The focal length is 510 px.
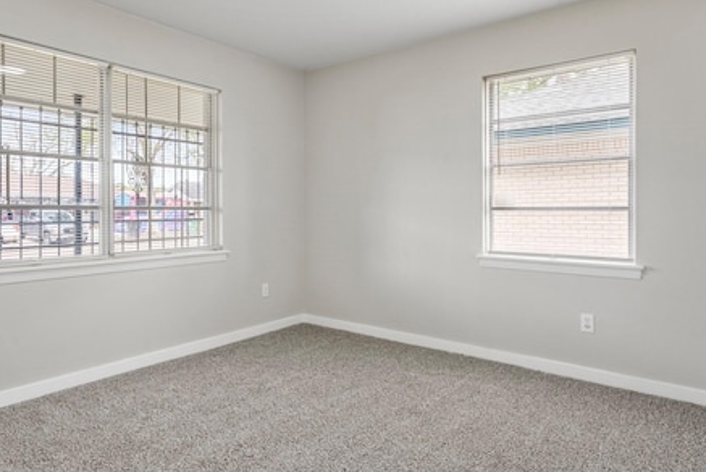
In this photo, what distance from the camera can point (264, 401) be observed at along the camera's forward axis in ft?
9.97

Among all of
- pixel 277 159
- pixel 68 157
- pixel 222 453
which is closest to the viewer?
pixel 222 453

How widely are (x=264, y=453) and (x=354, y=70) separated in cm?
337

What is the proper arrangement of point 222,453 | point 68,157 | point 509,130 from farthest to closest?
1. point 509,130
2. point 68,157
3. point 222,453

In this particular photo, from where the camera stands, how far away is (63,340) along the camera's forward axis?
10.2 ft

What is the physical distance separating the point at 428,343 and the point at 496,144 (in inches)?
65.4

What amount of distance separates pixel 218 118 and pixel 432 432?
2.85m

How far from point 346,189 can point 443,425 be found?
2461 millimetres

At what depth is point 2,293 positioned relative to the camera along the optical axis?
9.12ft

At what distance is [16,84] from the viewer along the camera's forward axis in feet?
9.36

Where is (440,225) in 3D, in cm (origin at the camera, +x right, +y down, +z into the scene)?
(68, -9, 418)

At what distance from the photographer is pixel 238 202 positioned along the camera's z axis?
4.31m

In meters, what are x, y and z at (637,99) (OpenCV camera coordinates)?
(1.73, -0.85, 3.31)

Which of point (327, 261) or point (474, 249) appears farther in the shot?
point (327, 261)

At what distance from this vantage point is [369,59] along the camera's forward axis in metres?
4.51

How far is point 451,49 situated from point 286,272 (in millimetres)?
2425

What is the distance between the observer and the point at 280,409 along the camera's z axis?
293 cm

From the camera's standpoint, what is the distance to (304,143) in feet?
16.3

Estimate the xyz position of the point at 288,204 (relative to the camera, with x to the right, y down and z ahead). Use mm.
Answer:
(-624, -302, 4832)

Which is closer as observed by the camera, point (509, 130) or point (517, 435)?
point (517, 435)

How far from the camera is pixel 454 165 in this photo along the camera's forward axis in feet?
13.3

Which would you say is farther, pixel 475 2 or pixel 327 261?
pixel 327 261

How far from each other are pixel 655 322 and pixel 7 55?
4190mm
